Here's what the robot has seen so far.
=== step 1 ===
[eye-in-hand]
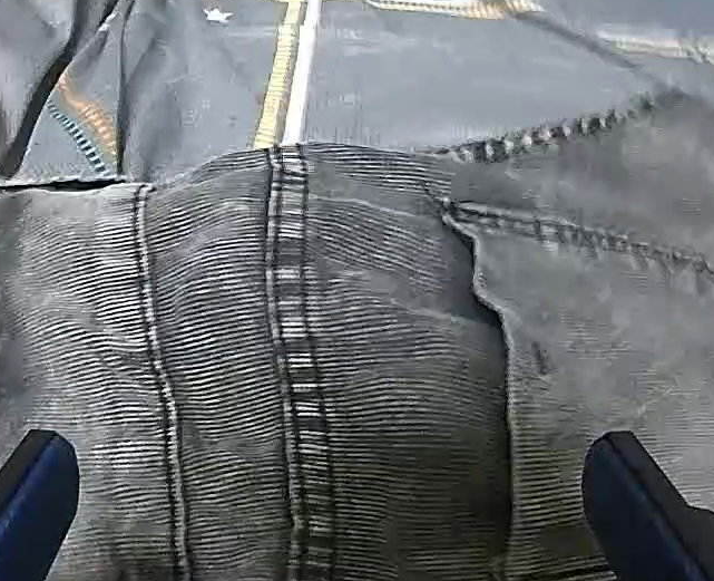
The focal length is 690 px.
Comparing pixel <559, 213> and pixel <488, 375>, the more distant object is pixel <559, 213>.
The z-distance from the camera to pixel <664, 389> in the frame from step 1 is 175 mm.
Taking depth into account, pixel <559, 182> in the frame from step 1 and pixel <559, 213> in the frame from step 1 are 27 mm apart.
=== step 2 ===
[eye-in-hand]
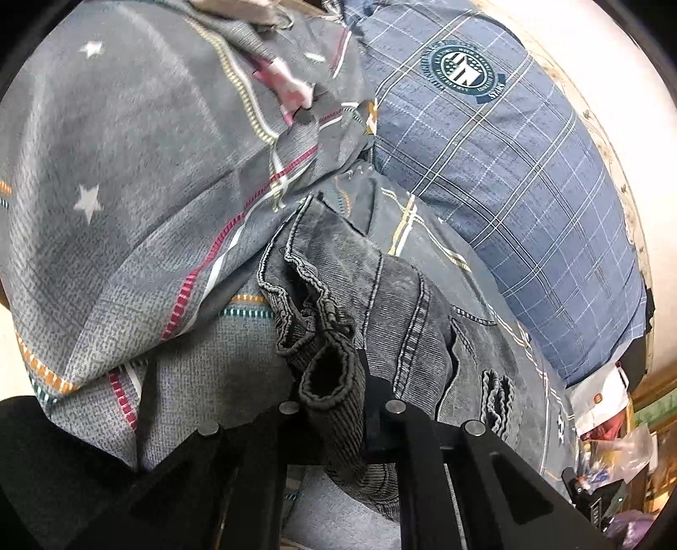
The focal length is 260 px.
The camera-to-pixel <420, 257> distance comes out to 304 mm.
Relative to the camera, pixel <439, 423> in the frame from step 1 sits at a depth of 159 mm.
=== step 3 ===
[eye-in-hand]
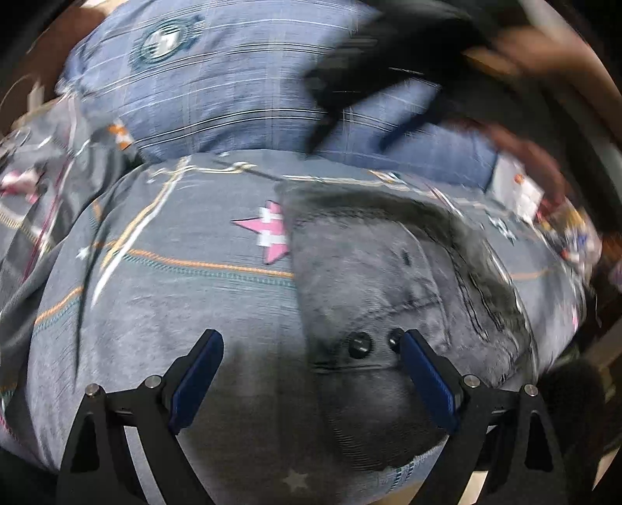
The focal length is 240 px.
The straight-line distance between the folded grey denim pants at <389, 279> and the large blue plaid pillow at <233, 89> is 412 mm.
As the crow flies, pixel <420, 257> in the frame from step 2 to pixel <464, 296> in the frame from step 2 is 86 mm.
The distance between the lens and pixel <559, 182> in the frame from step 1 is 227 mm.
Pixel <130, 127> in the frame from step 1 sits 257 mm from the camera.
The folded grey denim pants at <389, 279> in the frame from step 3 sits 138 mm from the camera.
